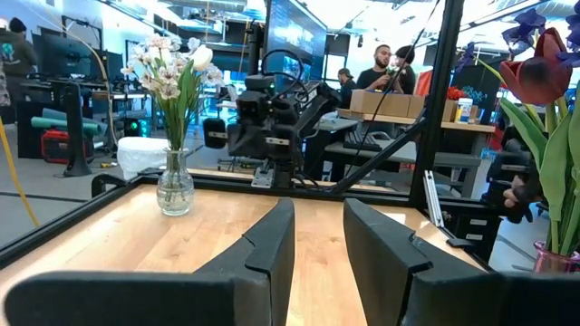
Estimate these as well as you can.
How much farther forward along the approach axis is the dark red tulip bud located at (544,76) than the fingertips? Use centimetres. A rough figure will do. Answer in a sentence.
Along the tool axis, the dark red tulip bud located at (544,76) sits beyond the tool tip by 13cm.
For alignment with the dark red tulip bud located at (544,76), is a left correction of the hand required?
No.
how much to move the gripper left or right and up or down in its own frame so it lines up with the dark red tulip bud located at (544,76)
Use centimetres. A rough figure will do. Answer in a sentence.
In the end effector's frame, pointing the fingers straight at the dark red tulip bud located at (544,76) calls for a shift of 17cm right and 4cm up.
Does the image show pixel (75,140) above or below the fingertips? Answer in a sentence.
Pixel (75,140) appears above the fingertips in the image.
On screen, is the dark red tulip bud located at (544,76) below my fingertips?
No.
